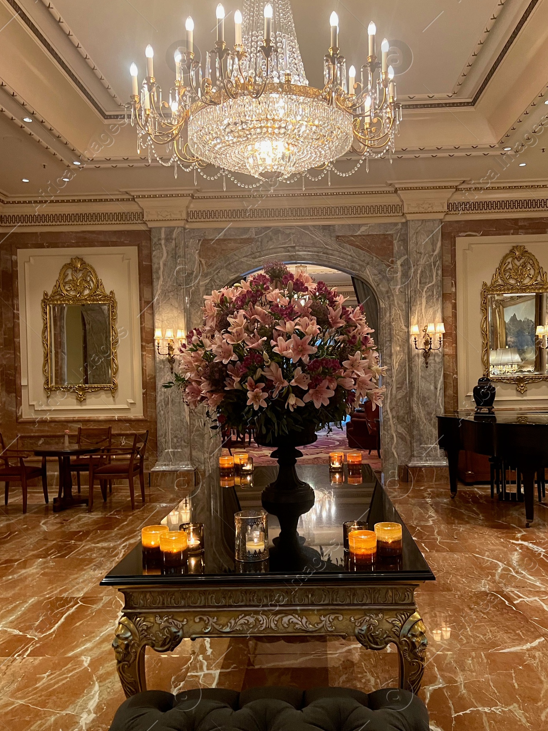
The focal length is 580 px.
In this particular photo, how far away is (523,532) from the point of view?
17.4ft

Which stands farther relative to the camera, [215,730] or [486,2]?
[486,2]

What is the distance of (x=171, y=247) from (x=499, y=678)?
6564 mm

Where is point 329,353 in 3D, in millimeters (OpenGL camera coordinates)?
(217, 45, -2262)

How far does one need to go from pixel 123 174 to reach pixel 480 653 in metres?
6.30

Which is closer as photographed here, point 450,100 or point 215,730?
point 215,730

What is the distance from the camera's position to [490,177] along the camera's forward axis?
744 centimetres

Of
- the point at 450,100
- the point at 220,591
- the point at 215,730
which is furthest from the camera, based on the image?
the point at 450,100

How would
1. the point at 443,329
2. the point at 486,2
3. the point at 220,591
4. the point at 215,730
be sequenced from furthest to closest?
the point at 443,329, the point at 486,2, the point at 220,591, the point at 215,730

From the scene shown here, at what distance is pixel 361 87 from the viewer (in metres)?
3.58

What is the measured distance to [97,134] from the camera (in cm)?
657

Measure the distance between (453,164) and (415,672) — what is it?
6238 mm

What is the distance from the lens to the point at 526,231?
7.85 meters

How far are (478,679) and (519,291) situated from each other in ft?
20.1

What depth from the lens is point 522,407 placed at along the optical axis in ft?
25.6

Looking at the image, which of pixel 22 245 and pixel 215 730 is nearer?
pixel 215 730

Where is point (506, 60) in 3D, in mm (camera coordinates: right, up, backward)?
(2071, 2707, -5139)

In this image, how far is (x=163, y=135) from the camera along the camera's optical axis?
12.7 ft

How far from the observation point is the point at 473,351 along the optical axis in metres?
7.93

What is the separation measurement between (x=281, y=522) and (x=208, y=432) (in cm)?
575

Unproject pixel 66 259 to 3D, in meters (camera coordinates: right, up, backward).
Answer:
(-2.92, 1.49, -8.25)

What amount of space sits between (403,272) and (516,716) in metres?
6.16

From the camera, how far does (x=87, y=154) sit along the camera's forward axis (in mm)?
6610
